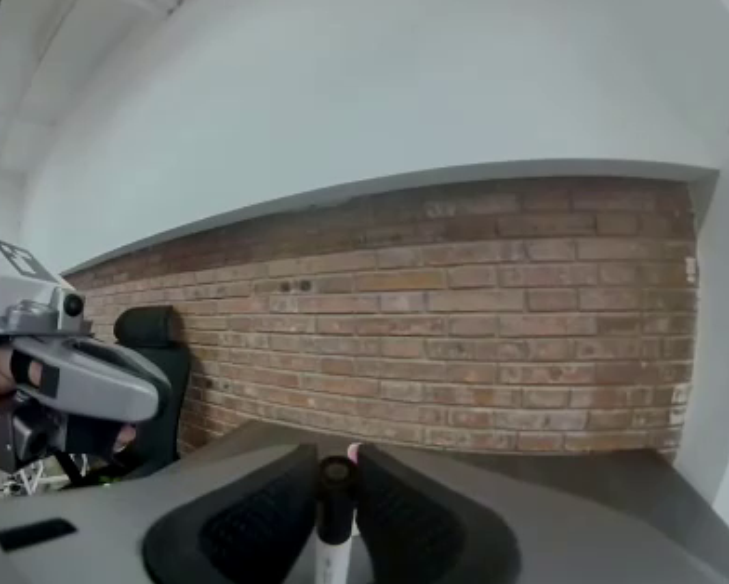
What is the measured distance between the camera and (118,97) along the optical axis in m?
1.12

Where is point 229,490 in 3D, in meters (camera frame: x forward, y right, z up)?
(0.059, -0.035, -0.052)

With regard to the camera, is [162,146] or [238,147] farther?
[162,146]

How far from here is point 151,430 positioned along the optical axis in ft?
2.65

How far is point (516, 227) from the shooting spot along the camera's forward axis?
2.077 ft

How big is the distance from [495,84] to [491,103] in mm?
51

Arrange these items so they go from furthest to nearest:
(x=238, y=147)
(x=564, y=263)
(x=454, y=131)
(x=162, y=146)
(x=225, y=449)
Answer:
(x=162, y=146) > (x=238, y=147) > (x=225, y=449) > (x=564, y=263) > (x=454, y=131)

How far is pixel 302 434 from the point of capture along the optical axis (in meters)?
0.78

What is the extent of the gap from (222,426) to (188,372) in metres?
0.25

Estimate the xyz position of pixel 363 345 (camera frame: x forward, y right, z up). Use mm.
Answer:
(757, -1, -145)

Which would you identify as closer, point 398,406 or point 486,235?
point 486,235

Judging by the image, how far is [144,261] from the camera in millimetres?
1122

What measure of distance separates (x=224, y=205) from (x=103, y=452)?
75.3 centimetres

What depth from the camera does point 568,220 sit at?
1.941 feet

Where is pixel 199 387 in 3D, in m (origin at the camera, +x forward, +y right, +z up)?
(0.981, -0.665, -0.387)

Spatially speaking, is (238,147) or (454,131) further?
(238,147)

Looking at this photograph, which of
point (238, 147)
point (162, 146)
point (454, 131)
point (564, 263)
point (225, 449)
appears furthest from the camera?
point (162, 146)

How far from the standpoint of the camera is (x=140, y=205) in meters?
0.93

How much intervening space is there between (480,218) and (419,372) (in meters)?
0.41

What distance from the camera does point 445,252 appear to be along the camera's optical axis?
2.262ft

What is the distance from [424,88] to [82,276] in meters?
2.35

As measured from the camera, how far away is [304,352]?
818 mm

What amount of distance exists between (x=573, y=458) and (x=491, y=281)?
490mm
